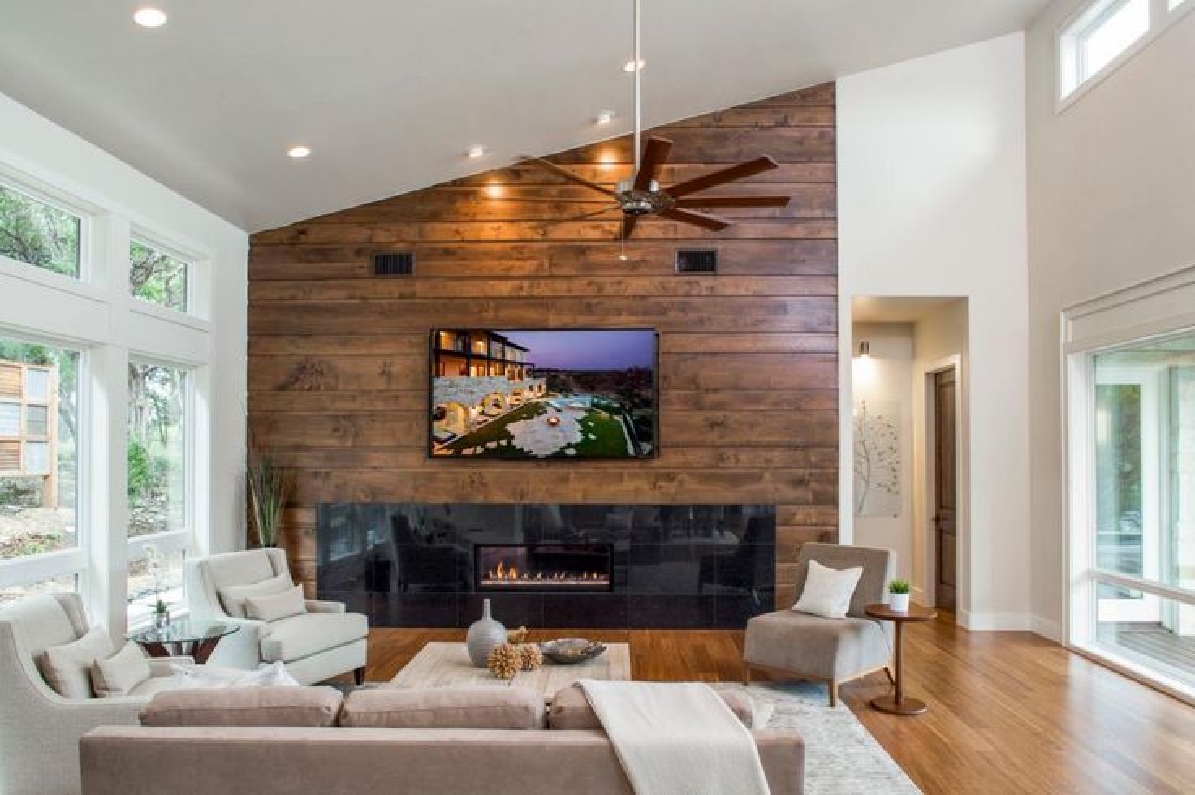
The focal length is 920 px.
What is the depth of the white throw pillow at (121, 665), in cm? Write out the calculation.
Edges: (94, 690), (148, 659)
Physical size ≈ 25.3 cm
Size in the image = √((148 − 94)² + (690 − 659)²) = 62 px
Distance = focal length × physical size ÷ size in the image = 920 × 25.3 ÷ 62 = 375.4 cm
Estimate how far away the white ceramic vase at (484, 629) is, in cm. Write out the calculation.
Edges: (488, 598), (478, 668)
Physical size ≈ 35.9 cm
Size in the image = √((488 − 478)² + (668 − 598)²) = 71 px
Distance = focal length × physical size ÷ size in the image = 920 × 35.9 ÷ 71 = 465.2 cm
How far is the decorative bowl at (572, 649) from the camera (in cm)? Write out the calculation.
Edges: (539, 647), (606, 647)
Physical size ≈ 34.6 cm
Size in the image = 606 − 539 = 67 px
Distance = focal length × physical size ÷ size in the image = 920 × 34.6 ÷ 67 = 475.1 cm
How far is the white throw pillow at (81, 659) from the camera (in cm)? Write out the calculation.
Edges: (43, 651), (115, 650)
Physical size ≈ 28.1 cm
Size in the image = √((115 − 43)² + (651 − 650)²) = 72 px
Distance = focal length × physical size ÷ size in the image = 920 × 28.1 ÷ 72 = 359.1 cm
